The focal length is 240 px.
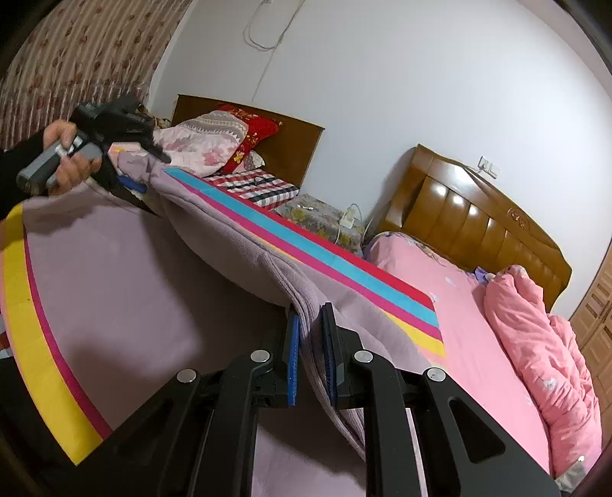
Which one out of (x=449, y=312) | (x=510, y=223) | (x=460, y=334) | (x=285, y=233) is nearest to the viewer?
(x=285, y=233)

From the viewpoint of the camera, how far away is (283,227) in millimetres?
553

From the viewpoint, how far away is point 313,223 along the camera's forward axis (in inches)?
50.78

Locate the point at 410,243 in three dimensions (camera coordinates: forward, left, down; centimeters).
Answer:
(122.0, -56.7, -5.8)

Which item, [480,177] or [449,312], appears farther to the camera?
[480,177]

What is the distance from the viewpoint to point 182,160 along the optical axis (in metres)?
1.016

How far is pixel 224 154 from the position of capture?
1173 mm

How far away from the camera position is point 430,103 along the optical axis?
1.182 metres

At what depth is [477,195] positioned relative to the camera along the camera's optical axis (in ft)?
3.971

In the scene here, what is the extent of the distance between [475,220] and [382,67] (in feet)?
3.955

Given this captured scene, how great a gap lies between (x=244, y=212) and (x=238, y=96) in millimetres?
1590

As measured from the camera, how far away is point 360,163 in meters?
1.485

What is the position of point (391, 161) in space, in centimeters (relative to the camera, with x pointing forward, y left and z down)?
(141.5, -56.0, -61.5)

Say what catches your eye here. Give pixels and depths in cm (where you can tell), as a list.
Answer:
- crumpled pink quilt [542, 344]
- pants [237, 237]
- checked cloth [260, 187]: 133.9 cm
- wooden headboard [477, 226]: 122.5 cm
- pink sheet [470, 344]: 57.9 cm
- floral-covered nightstand [321, 221]: 128.7 cm

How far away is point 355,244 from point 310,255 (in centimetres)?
81.2

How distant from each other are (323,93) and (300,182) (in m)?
0.686

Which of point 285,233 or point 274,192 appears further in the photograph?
point 274,192

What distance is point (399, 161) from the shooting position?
1401 mm
